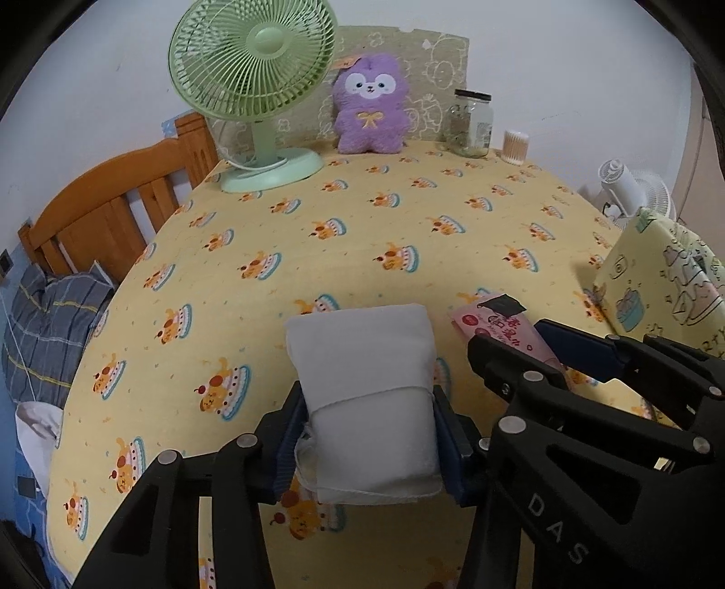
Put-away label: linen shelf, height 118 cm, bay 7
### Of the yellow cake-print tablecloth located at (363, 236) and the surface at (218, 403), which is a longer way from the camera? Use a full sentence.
For the yellow cake-print tablecloth located at (363, 236) versus the surface at (218, 403), the deeper object is the yellow cake-print tablecloth located at (363, 236).

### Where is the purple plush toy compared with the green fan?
The plush toy is sitting to the right of the fan.

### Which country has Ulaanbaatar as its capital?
Ulaanbaatar is the capital of Mongolia.

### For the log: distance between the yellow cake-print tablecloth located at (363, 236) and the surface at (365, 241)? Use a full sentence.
The direct distance between the yellow cake-print tablecloth located at (363, 236) and the surface at (365, 241) works out to 10 mm.

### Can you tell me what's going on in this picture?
A black gripper is around a folded white cloth on a table with a yellow patterned cover, with a green fan, a purple plush toy and a jar at the back.

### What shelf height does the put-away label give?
118 cm

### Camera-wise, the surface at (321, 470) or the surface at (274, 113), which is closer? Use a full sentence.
In the comparison between the surface at (321, 470) and the surface at (274, 113), the closer to the camera is the surface at (321, 470).

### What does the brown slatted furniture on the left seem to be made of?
Wood

